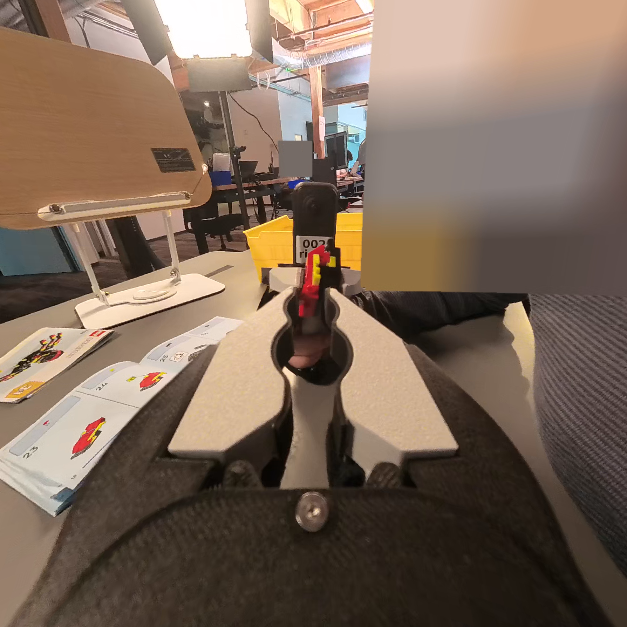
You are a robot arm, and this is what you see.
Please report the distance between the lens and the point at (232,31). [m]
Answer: It's 0.749m away.
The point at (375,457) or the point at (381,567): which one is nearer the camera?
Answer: The point at (381,567) is closer.
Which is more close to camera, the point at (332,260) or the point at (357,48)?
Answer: That's the point at (332,260).
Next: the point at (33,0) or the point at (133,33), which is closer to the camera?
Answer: The point at (33,0), I think.
